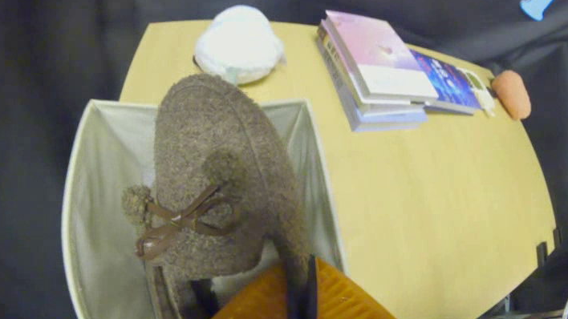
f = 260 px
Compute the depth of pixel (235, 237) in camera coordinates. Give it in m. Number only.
0.121

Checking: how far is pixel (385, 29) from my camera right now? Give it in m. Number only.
0.470

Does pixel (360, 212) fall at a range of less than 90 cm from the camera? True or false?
True

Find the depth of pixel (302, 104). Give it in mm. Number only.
233

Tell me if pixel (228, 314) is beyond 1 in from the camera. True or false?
True

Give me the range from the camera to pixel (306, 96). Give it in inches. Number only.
17.6

